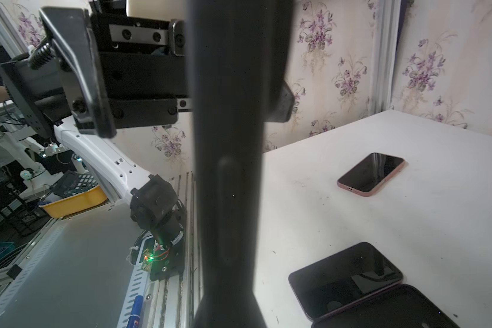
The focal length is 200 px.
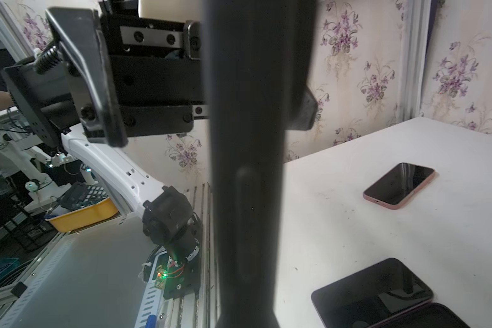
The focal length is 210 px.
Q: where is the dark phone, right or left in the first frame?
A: Right
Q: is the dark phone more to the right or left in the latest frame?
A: Right
